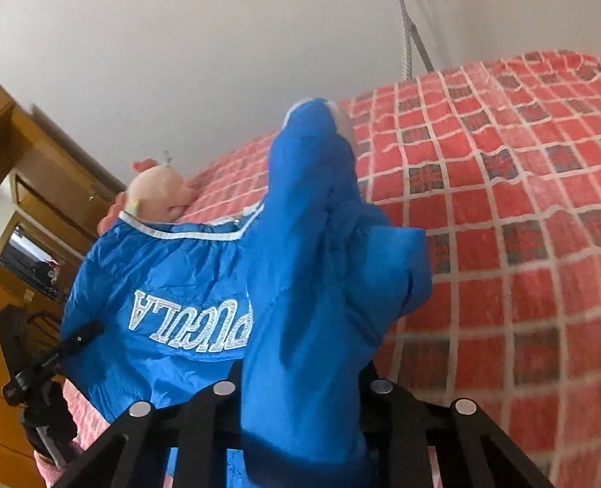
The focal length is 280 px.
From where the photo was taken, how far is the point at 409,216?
255 millimetres

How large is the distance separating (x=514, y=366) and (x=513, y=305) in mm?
46

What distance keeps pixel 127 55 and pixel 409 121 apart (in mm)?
1166

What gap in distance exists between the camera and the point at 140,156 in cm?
135.3

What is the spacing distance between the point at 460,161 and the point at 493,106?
4.72 inches

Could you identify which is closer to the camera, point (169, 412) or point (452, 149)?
point (169, 412)

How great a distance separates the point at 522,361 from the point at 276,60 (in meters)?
0.993

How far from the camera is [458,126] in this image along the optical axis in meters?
0.282

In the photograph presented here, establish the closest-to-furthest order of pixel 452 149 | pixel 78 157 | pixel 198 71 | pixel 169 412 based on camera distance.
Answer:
1. pixel 169 412
2. pixel 452 149
3. pixel 198 71
4. pixel 78 157

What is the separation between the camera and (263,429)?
6.1cm

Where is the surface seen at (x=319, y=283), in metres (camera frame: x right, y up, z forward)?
(0.006, -0.012, 0.085)

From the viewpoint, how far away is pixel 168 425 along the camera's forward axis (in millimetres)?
62

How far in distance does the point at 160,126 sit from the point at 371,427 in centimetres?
142.0

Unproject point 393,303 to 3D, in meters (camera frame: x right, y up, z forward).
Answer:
(0.031, -0.020, 0.090)

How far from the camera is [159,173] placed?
607mm

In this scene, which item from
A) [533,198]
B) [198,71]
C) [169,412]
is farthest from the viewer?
[198,71]

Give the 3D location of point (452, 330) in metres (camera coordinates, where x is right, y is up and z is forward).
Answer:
(0.111, -0.062, 0.175)

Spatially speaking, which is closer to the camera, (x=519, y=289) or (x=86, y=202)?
(x=519, y=289)

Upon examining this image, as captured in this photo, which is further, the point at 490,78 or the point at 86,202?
the point at 86,202

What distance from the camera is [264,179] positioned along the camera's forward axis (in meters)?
0.463

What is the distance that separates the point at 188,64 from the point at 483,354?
3.848 feet

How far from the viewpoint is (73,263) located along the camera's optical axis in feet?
10.730

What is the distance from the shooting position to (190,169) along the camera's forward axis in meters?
1.371
